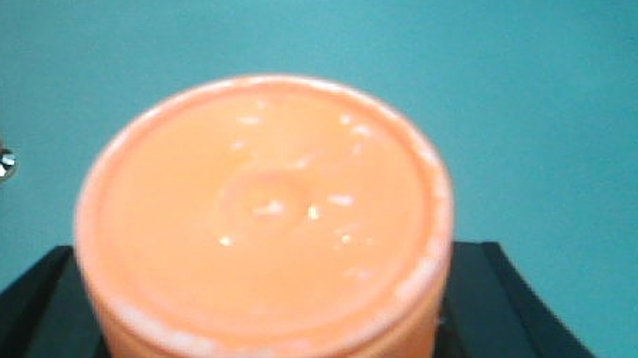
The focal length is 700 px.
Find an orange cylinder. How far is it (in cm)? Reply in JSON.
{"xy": [265, 191], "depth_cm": 10.6}
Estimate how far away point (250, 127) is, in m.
0.113
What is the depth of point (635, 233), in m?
1.327
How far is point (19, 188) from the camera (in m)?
1.425
